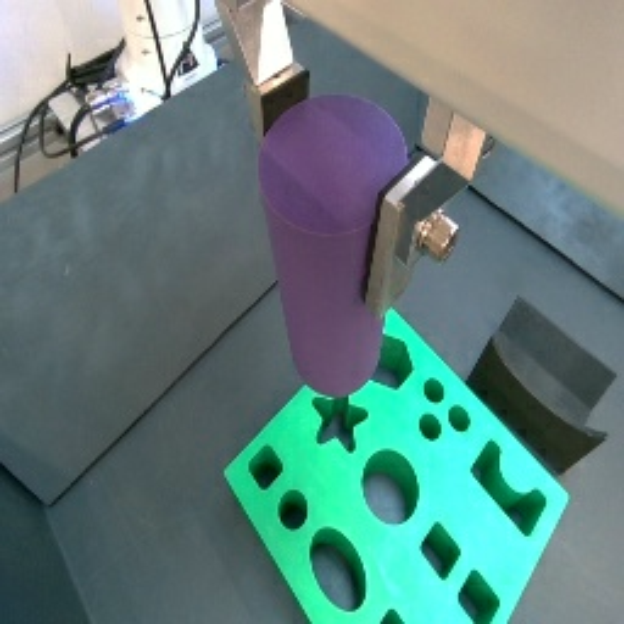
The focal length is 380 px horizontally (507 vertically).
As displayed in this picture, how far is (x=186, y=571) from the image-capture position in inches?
14.23

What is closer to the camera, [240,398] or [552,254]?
[240,398]

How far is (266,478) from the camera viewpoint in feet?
1.295

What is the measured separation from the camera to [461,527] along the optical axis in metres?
0.335

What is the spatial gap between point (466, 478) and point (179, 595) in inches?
11.03

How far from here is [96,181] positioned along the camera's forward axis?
14.83 inches

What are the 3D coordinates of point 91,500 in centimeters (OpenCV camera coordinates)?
(-22.0, 14.4, 39.0)

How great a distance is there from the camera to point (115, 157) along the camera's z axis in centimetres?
38.9

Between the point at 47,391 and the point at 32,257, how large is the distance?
98 mm

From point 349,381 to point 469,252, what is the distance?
439mm

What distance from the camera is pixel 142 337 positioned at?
42.1cm

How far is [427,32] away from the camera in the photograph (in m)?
0.064

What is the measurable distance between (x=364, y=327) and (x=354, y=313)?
12 mm

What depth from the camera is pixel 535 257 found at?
549 millimetres

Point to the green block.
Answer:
[464, 525]

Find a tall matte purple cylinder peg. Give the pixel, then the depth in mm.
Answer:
[318,269], 124 mm

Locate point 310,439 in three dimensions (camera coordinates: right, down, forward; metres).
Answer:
(0.006, 0.091, 0.371)

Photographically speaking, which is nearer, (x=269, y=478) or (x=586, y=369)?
(x=269, y=478)

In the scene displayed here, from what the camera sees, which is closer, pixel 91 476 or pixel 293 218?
pixel 293 218
